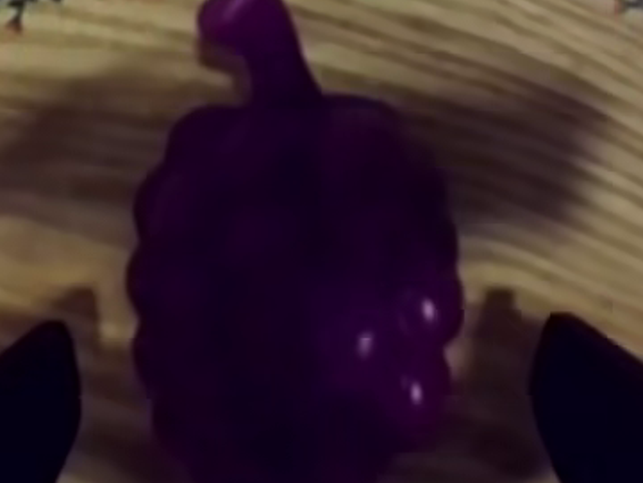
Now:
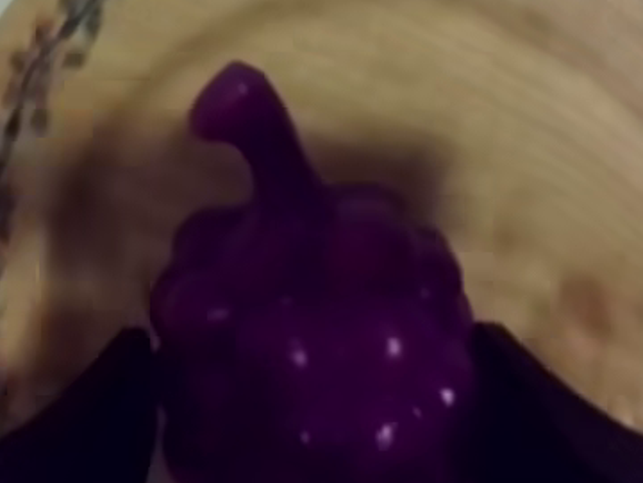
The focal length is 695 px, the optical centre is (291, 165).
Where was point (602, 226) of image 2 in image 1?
[566, 274]
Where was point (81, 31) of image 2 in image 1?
out of view
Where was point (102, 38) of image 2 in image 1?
out of view
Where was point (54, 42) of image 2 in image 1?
out of view
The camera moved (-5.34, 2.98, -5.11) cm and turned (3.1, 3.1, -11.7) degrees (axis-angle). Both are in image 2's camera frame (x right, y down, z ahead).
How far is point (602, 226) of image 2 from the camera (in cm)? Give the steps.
Match in image 1: (566, 274)
Lens distortion: too large to triangulate
Depth by eye: about 22.4 cm
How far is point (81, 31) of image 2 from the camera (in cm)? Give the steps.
Match in image 1: out of view, so can't triangulate
Depth by eye: about 22.8 cm
